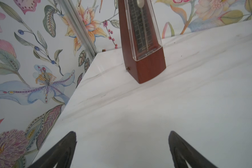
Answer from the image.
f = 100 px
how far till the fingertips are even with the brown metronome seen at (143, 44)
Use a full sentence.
In the gripper's forward direction, the gap from the tips to the brown metronome seen at (143, 44) measures 175 millimeters.
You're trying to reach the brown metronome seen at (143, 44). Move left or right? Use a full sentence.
Relative to my fingers, the brown metronome seen at (143, 44) is on my right.
